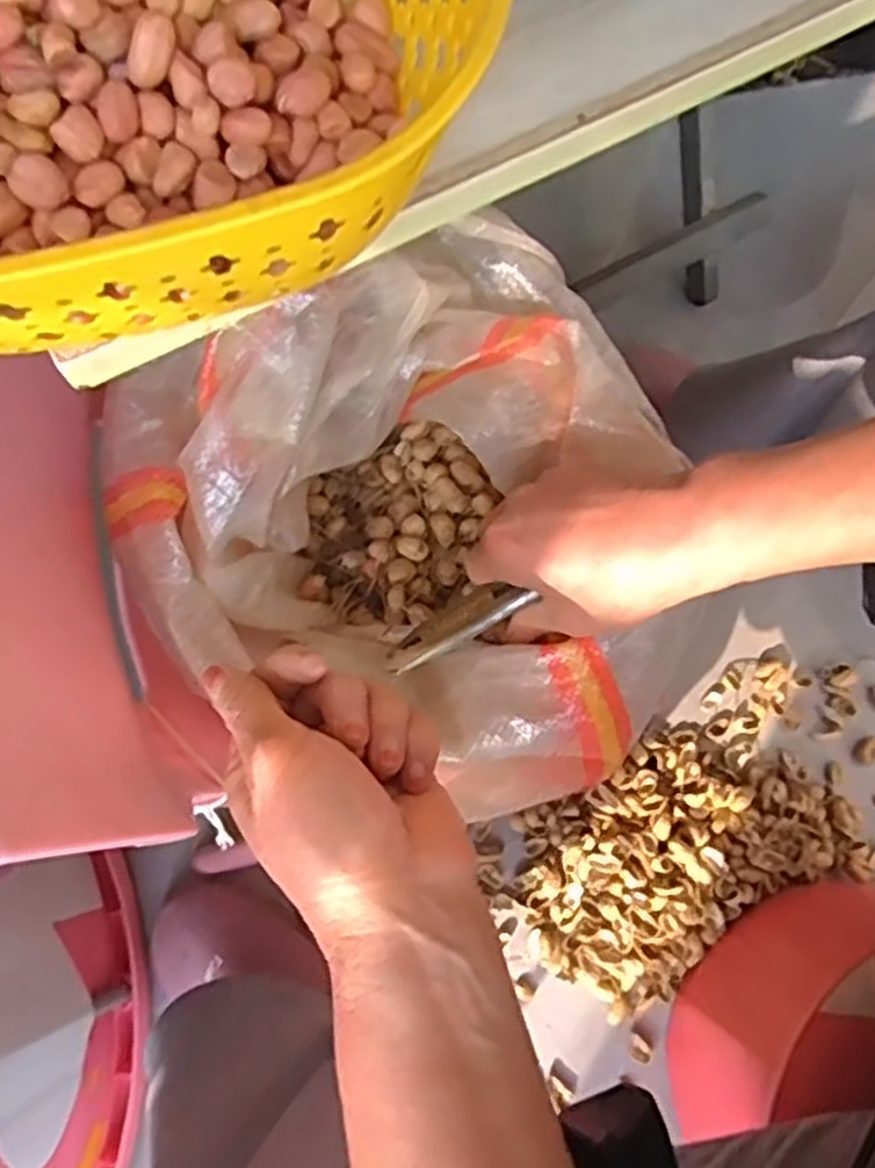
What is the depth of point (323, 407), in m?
0.336
